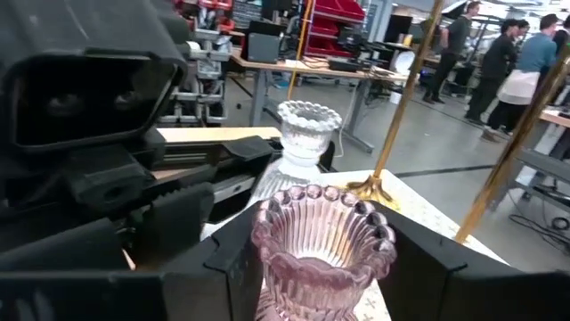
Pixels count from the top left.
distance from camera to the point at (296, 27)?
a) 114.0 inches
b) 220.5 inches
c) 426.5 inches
a
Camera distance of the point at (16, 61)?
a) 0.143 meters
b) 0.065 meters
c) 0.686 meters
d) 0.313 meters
b
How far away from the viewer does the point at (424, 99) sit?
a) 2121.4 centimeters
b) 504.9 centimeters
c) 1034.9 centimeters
b
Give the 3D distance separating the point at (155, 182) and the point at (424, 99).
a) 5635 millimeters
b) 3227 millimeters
a
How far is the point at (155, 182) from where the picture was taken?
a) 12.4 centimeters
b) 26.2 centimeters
a
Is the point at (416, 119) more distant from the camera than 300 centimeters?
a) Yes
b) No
a
